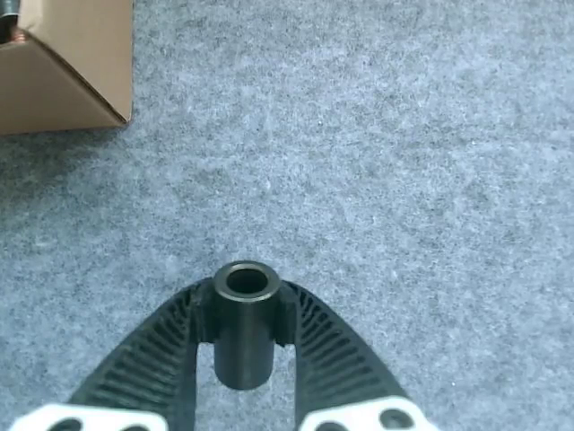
### So how far away from us is the black sleeve at pixel (244,333) in this picture (cm)?
It's roughly 11 centimetres from the lens.

### How far from the camera would you say the spot at (564,299) is (cm)?
Roughly 15 centimetres from the viewpoint.

### Give me the depth of the spot at (276,400). I need it in cm.
It's roughly 15 centimetres from the lens.

### What's the depth to the spot at (554,302) (cm)?
Around 15 centimetres.

### Roughly how far is the spot at (276,400) from the spot at (176,231) in the actual scene (cm)?
Looks like 8 centimetres.

